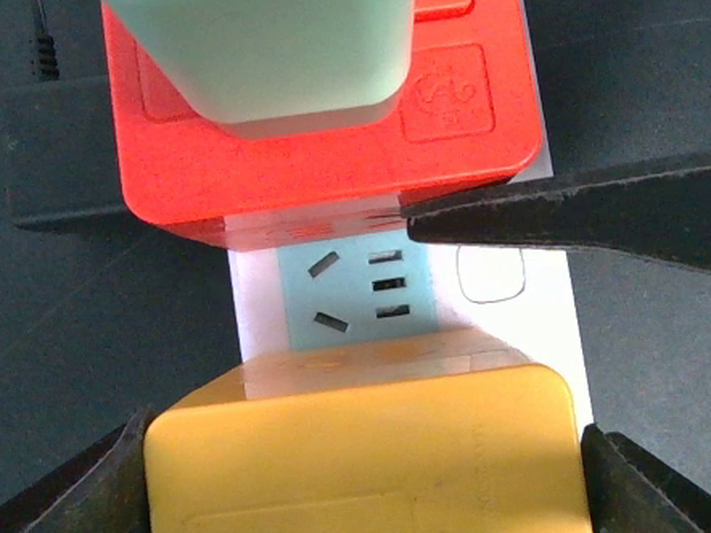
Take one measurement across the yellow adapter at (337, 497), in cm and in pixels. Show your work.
Physical span ≈ 5.7 cm
Opposite edges: (152, 516), (581, 473)
Apparent span = √((581 - 152)² + (516 - 473)²) = 431 px
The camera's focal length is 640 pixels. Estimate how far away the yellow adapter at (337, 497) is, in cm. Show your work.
Distance from the camera = focal length · physical span / apparent span = 640 · 5.7 / 431 = 8.5 cm
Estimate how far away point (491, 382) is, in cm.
8.4
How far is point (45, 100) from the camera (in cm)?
14.7
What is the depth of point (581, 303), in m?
0.17
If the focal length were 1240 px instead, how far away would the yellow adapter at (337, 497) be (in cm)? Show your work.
Distance from the camera = focal length · physical span / apparent span = 1240 · 5.7 / 431 = 16.4 cm
